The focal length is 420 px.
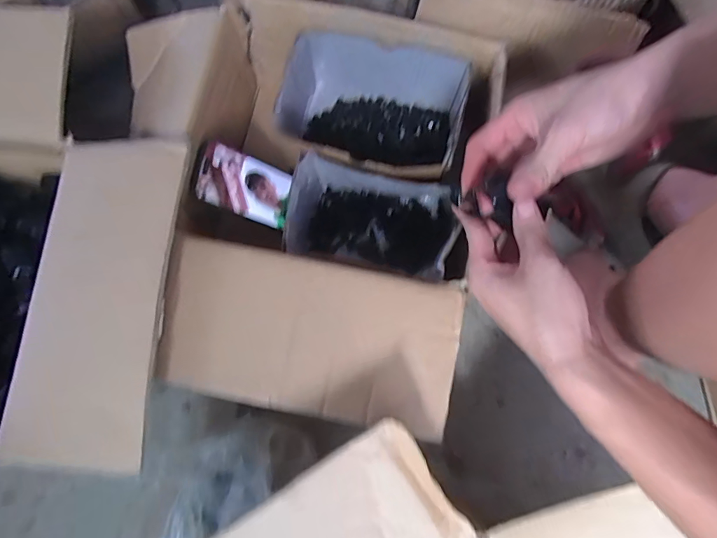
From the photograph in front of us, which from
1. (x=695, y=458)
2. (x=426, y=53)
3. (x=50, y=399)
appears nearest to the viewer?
(x=695, y=458)

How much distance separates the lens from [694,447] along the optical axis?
0.25m

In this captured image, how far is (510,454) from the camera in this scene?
1.607 ft

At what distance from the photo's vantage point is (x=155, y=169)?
40.1cm

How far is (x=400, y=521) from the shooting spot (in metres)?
0.33

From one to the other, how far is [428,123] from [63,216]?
0.43 metres

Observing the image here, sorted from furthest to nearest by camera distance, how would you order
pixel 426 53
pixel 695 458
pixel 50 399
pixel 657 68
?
pixel 426 53 → pixel 50 399 → pixel 657 68 → pixel 695 458

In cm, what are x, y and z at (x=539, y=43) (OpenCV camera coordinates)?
(21.8, -27.1, 50.6)

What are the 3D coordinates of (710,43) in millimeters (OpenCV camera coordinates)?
(232, -148, 277)

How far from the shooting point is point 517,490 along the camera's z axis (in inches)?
18.58

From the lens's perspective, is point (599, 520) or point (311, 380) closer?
point (599, 520)

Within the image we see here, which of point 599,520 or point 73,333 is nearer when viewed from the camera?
point 599,520

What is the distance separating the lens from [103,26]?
1.823 feet

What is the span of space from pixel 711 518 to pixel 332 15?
1.766ft

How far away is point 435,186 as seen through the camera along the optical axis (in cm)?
45.4

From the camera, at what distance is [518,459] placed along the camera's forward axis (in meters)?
0.49

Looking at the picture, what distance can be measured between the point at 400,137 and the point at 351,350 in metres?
0.32

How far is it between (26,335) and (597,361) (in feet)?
1.49

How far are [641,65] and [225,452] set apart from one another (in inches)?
18.18

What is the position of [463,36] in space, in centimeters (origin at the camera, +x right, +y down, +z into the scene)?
(12.1, -26.6, 48.2)

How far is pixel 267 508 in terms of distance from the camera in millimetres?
302

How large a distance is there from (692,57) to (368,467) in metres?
0.36

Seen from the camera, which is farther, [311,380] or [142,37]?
[142,37]
